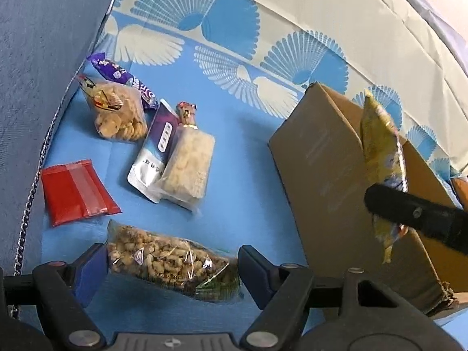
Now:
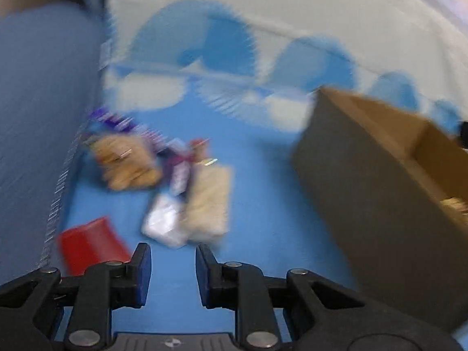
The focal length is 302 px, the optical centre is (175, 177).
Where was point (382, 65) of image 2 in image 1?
[375, 77]
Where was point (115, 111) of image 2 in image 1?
[111, 58]
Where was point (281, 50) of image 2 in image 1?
[282, 37]
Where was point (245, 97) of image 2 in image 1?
[239, 72]
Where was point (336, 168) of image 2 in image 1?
[313, 161]
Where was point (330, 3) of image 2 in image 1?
[342, 7]
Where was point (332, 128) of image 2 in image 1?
[317, 124]
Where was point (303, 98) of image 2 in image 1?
[293, 88]
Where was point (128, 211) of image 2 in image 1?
[112, 159]
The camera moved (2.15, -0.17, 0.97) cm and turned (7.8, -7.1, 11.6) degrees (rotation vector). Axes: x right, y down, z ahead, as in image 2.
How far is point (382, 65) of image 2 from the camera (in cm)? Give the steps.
Match in image 1: (375, 77)
Lens distortion: too large to triangulate
Depth ≈ 64.1 cm
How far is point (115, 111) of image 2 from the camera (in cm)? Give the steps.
Match in image 1: (111, 58)
Lens distortion: too large to triangulate
Depth ≈ 50.7 cm
